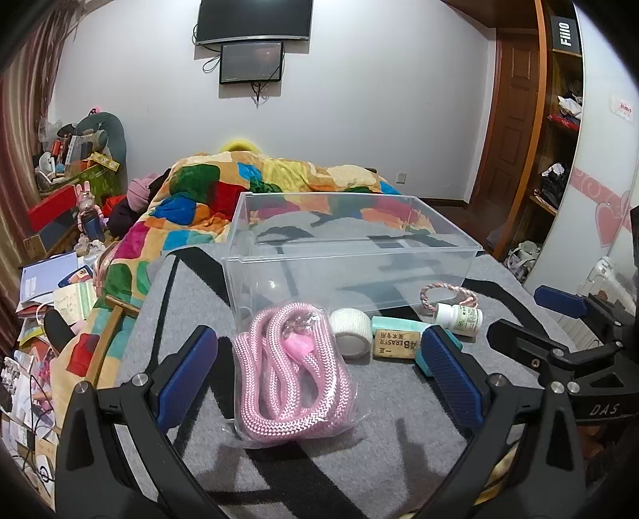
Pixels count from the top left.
How far is it from the wooden eraser block at pixel (395, 344) over to the white bandage roll at pixel (352, 329)? (Unit: meters) No need to be exact. Reply in plain English.
Answer: About 0.05m apart.
In this picture, how far from the camera is the wooden eraser block at pixel (395, 344)? (Unit: meters) No need to be exact. Reply in plain English.
Answer: I'd estimate 0.19m.
the depth at the white pill bottle at pixel (459, 317)? (Unit: meters) No need to be exact. Reply in plain English.
Answer: Estimated at 0.20m.
From the camera's point of view, is the surface at (522, 258) or the surface at (358, 450) farther away? Reply in plain English.
Answer: Probably the surface at (522, 258).
What distance separates the white bandage roll at pixel (352, 329) from the camera? (Unit: meters) No need to be exact. Reply in plain English.
Answer: About 0.17m from the camera.
distance camera the surface at (328, 321)
(Unit: meters) No need to be exact. Reply in plain English.
Answer: The depth is 0.18m.
Looking at this photo, is the surface at (246, 163) or the surface at (394, 149) farther from where the picture was taken? Reply in plain English.
Answer: The surface at (394, 149) is more distant.
